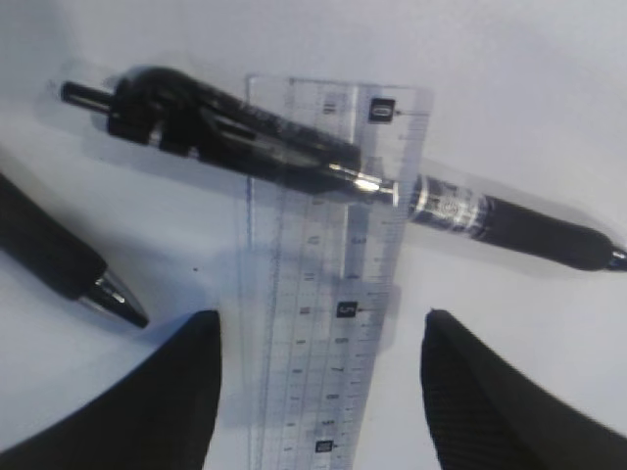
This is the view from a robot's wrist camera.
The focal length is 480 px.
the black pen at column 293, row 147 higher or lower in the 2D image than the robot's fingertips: higher
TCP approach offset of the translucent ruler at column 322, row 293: 0.5cm
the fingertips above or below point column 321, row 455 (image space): above
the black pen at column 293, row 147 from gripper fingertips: 5.2cm
